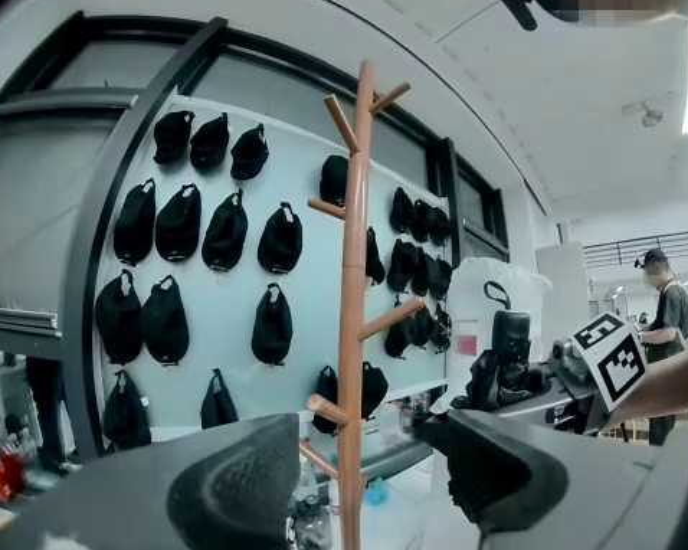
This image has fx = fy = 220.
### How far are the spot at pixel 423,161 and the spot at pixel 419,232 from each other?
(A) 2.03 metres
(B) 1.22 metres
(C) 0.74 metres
(C) 0.74 metres

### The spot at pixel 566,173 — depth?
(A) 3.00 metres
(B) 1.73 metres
(B) 1.73 metres

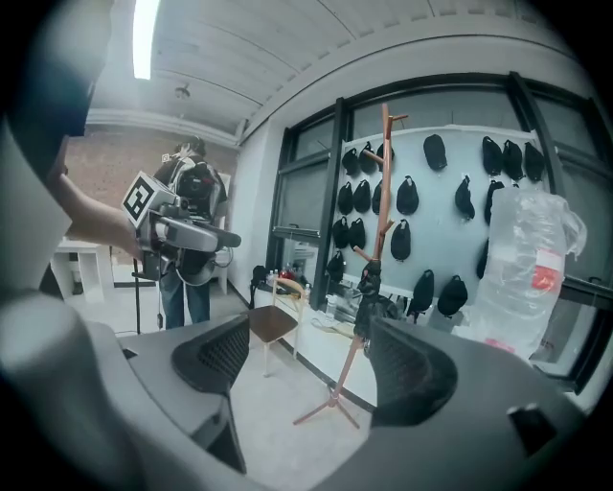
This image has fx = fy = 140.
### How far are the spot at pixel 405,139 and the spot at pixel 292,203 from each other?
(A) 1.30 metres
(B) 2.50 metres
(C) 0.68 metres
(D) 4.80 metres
(A) 1.30 metres

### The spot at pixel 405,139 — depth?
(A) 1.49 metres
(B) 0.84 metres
(B) 0.84 metres

